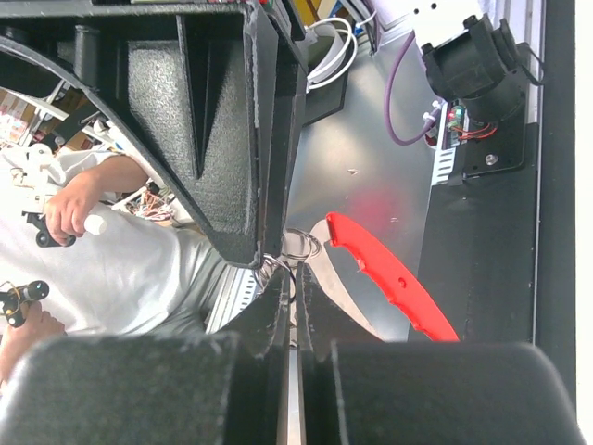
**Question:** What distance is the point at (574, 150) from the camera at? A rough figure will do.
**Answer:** Approximately 0.40 metres

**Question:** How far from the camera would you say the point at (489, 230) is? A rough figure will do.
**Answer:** Approximately 0.42 metres

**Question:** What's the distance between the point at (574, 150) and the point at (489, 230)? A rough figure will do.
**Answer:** Approximately 0.12 metres

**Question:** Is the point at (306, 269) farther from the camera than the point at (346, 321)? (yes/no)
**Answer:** Yes

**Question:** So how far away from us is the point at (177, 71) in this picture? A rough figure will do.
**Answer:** Approximately 0.12 metres

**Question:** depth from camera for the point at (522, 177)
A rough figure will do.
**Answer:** Approximately 0.42 metres

